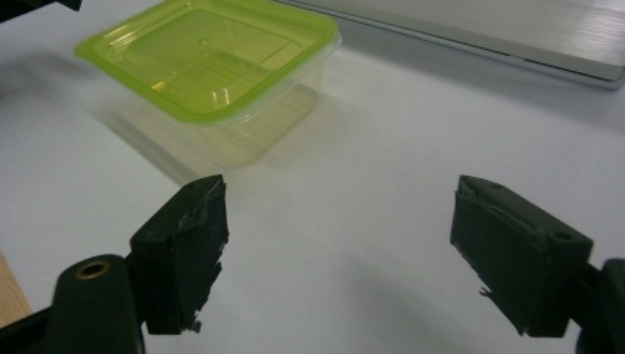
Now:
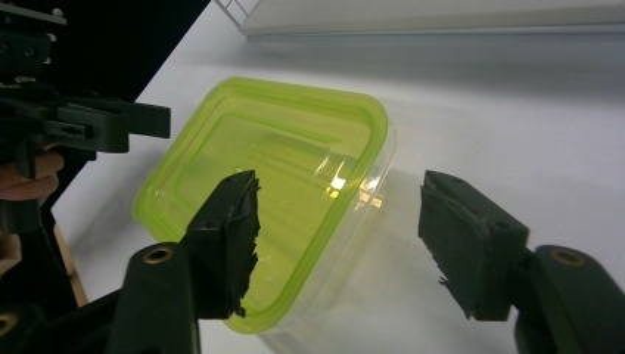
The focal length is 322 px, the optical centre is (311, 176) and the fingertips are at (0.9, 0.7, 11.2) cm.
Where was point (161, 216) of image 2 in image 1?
[111, 61]
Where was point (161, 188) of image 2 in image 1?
[115, 40]
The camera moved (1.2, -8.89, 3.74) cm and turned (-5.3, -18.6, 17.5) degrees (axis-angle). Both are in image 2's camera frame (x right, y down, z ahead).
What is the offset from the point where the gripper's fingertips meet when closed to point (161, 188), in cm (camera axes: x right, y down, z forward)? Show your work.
In image 1: (115, 40)
Lens distortion: small
With the camera's turn undone = (115, 40) rotated by (5.3, 18.6, -17.5) degrees = (202, 71)
Shift in y = 71 - 188 = -117 px
Pixels from centre = 71 - 176 = -105 px
Depth = (focal length × move down - pixels from centre × move ahead) / shift = (322 × (-8.89) - (-105) × 3.74) / (-117) = (-2862.58 - (-392.7)) / (-117) = -2469.88 / (-117) = 21.1 cm
Right of the camera = (x - centre x) × depth / focal length = (161 - 311) × 21.1 / 322 = -9.8 cm
Down from the camera = (y - centre y) × depth / focal length = (188 - 176) × 21.1 / 322 = 0.8 cm
Offset = (right, down, depth) - fingertips = (-9.8, 0.8, 21.1) - (0.9, 0.7, 11.2) = (-10.7, 0.1, 9.9) cm
If I closed now, would that point be between the fingertips? no
